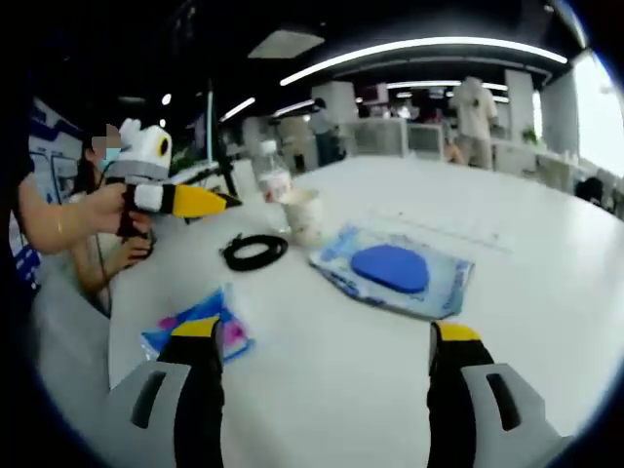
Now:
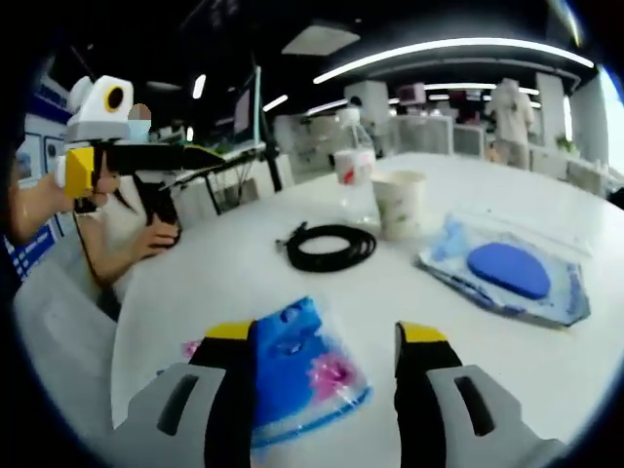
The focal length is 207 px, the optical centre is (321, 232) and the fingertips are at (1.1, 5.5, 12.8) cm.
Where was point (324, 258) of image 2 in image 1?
[248, 261]
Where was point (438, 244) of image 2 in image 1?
[328, 247]
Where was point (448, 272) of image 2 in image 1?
[329, 270]
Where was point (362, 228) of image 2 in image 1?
[280, 236]
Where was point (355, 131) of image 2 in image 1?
[272, 159]
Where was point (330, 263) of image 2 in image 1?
[251, 264]
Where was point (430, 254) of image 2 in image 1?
[319, 256]
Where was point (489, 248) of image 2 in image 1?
[375, 249]
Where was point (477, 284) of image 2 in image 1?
[350, 279]
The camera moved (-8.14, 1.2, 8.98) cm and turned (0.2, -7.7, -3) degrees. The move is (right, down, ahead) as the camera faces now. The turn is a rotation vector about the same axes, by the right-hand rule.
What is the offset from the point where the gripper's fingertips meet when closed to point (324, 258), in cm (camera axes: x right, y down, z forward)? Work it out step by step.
Same point in image 1: (248, 261)
Lens distortion: too large to triangulate
Depth by eye ≈ 23.2 cm
Right of the camera = (x - centre x) * depth / focal length = (324 - 321) * 23.2 / 207 = 0.3 cm
Down from the camera = (y - centre y) * depth / focal length = (258 - 232) * 23.2 / 207 = 2.9 cm
From the fingertips = (right, down, depth) - fingertips = (0.3, 2.9, 23.2) - (1.1, 5.5, 12.8) = (-0.8, -2.6, 10.4) cm
Between the fingers? no
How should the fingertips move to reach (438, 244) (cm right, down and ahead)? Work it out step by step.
Same point in image 1: (328, 247)
Lens distortion: too large to triangulate
Depth by eye ≈ 20.8 cm
Right of the camera ≈ 13.2 cm
Down from the camera ≈ 1.3 cm
From the fingertips = (right, down, depth) - fingertips = (13.2, 1.3, 20.8) - (1.1, 5.5, 12.8) = (12.1, -4.2, 8.0) cm
Between the fingers? no
